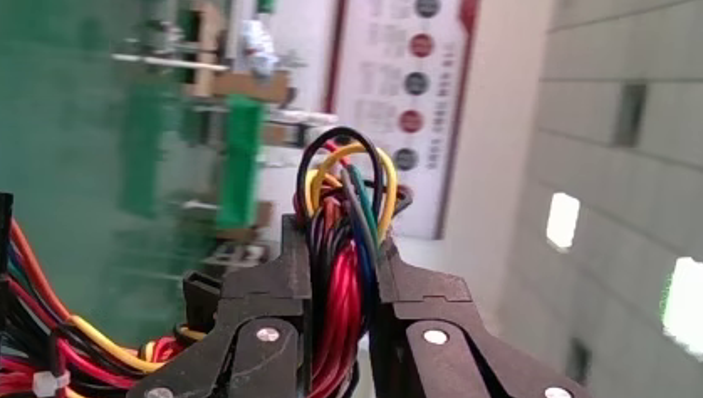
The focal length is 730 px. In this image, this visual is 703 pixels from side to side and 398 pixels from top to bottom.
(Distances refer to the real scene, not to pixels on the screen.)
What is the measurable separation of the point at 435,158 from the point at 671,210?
380.5 centimetres

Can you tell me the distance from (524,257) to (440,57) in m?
2.501

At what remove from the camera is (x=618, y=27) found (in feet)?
22.117

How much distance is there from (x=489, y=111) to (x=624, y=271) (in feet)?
11.137

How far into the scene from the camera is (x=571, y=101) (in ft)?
25.093

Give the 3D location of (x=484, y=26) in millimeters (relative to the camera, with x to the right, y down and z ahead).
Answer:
(1503, -1987, 8734)

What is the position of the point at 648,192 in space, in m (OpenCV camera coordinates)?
(2.191, -0.041, 5.652)

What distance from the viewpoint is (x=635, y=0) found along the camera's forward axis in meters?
6.447

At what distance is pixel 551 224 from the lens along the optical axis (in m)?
7.557

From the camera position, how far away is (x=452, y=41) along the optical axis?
28.669ft

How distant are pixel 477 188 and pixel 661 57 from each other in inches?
130.02

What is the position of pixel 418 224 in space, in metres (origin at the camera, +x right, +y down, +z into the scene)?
(0.780, 0.313, 8.900)

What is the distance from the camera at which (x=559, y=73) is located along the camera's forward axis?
8.103 meters

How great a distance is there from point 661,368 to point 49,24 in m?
4.335

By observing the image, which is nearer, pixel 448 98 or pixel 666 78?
pixel 666 78

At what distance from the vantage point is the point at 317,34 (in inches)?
341.53

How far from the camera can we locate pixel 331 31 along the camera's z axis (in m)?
8.682

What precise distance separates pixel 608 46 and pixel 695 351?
10.580 feet

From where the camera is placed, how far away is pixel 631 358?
5.475 m
